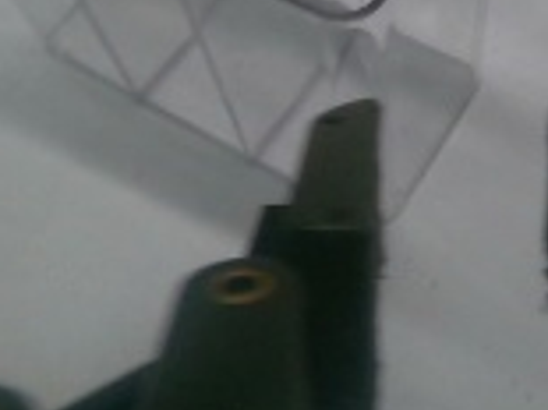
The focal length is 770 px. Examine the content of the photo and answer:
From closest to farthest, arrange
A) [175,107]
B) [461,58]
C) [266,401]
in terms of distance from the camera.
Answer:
1. [266,401]
2. [461,58]
3. [175,107]

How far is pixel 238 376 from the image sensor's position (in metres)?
0.06

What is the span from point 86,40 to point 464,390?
5.49 inches

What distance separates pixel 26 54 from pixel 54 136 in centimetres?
3.4

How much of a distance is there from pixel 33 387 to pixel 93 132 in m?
0.07

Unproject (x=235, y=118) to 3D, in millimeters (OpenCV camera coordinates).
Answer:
(-9, -22, 200)

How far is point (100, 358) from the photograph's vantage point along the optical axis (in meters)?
0.20

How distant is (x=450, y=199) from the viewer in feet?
0.66

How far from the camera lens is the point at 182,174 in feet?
0.72

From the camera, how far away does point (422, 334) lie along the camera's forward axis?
188mm

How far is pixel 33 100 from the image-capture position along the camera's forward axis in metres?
0.24

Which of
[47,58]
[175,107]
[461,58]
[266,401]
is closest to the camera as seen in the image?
[266,401]

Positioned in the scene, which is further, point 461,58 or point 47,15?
point 47,15

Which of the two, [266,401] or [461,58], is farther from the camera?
[461,58]

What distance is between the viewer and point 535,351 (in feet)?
0.59

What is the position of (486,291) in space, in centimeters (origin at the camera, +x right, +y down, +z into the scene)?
(5.3, 2.2, 18.9)

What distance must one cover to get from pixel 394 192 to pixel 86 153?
0.296 feet

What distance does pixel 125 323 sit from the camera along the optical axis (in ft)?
0.67

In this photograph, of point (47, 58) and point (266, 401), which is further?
point (47, 58)

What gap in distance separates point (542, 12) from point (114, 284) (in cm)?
14.6

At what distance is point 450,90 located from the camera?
0.20 meters

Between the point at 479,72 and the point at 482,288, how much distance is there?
0.204 feet

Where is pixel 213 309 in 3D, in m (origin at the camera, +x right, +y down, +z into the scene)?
(-0.005, 0.009, 0.070)
